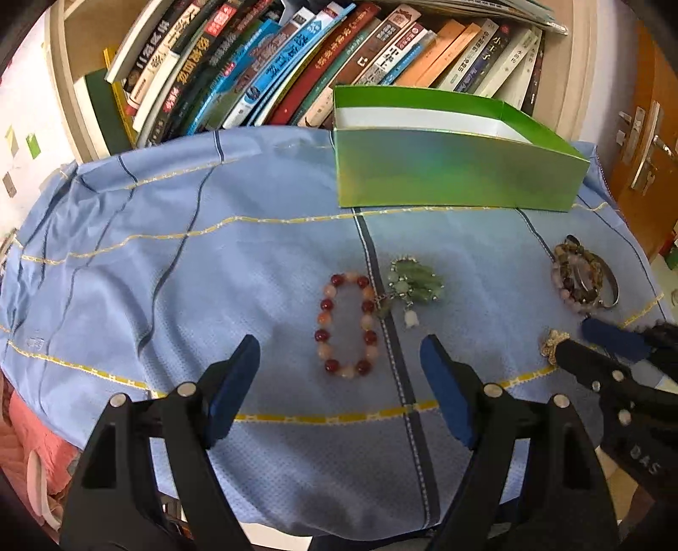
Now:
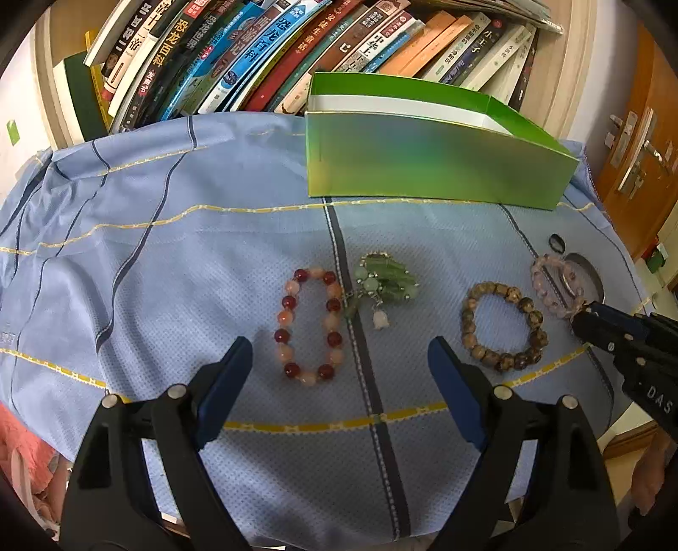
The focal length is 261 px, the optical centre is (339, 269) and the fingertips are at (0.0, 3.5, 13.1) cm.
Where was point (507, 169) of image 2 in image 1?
[522, 175]
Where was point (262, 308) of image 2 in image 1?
[302, 311]
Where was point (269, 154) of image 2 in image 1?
[297, 167]
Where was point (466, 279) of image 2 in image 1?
[489, 280]
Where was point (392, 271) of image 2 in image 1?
[420, 274]
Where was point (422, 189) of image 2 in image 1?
[444, 197]
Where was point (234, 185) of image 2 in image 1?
[266, 196]
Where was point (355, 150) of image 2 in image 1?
[382, 164]
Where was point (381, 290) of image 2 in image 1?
[411, 292]
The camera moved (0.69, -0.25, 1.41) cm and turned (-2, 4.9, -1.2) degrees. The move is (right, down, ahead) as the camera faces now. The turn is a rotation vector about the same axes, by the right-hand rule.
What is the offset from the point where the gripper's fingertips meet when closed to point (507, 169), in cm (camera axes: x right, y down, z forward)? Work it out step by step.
Match in image 1: (522, 175)
Lens distortion: too large to triangulate
Depth by eye: about 18.3 cm
Right of the camera: about 14.9 cm
Down from the camera: about -8.8 cm
Offset = (right, down, depth) - fingertips = (14.9, -8.8, 18.3) - (0.0, 3.5, 13.1) = (14.9, -12.3, 5.2) cm
Between the fingers? no
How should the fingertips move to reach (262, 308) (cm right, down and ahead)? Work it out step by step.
Match in image 1: (302, 311)
Lens distortion: too large to triangulate
Depth by eye: about 14.1 cm
Right of the camera: about -4.3 cm
Down from the camera: about 2.2 cm
Offset = (right, down, depth) - fingertips = (-4.3, 2.2, 14.1) - (0.0, 3.5, 13.1) = (-4.3, -1.3, 1.0) cm
Between the fingers? maybe
